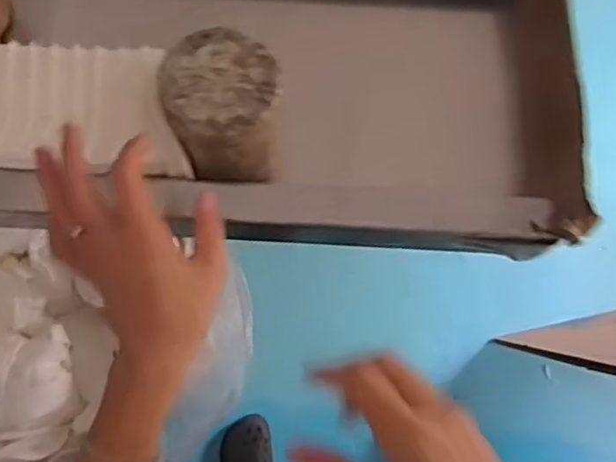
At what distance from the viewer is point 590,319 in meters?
1.451

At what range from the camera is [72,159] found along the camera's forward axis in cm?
42.6

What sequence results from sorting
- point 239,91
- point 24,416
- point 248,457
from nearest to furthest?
point 239,91, point 24,416, point 248,457

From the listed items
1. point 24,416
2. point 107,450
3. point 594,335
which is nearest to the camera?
point 107,450

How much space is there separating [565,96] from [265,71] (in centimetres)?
23.8

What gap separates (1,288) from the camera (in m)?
1.027

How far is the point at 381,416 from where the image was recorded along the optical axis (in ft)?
1.062

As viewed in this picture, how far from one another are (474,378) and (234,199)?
0.807 m

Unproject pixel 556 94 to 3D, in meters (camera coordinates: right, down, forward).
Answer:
(0.201, -0.110, 0.539)

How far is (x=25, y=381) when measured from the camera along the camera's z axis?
0.895m

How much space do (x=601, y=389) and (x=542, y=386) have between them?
0.124m

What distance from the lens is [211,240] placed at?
1.454 ft

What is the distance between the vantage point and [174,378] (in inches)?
15.98

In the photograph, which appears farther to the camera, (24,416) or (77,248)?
(24,416)

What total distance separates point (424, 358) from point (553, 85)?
1.086 m

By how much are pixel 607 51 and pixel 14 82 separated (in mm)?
1837

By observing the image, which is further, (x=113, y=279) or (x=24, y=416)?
(x=24, y=416)

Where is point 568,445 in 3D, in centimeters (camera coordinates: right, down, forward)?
(55.6, 45.9, 141.3)

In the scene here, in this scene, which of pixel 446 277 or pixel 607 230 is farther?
pixel 607 230

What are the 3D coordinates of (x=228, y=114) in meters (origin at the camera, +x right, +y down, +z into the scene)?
(-0.058, -0.085, 0.479)

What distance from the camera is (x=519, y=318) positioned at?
149.9 cm

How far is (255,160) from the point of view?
520mm

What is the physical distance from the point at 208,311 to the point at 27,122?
21.6 centimetres
